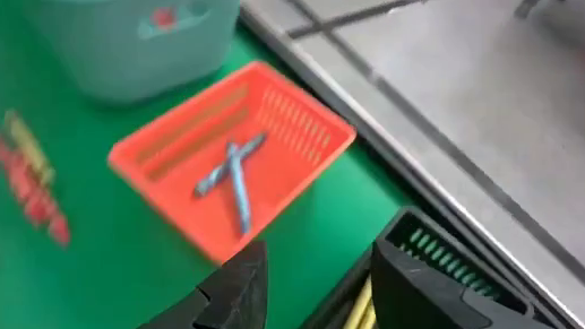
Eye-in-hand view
- Does the straight-line distance between the gripper's fingertips and the orange basket @ <252, 104> exceed 16 cm?
A) Yes
B) No
- A
- Should the black basket @ <413, 233> be moved right or left so that it lands in the horizontal middle of the photo?
A) left
B) right
- A
- quick one: in the image, would the orange basket @ <252, 104> go down or up to get to the black basket @ <413, 233>?
A) up
B) down
- B
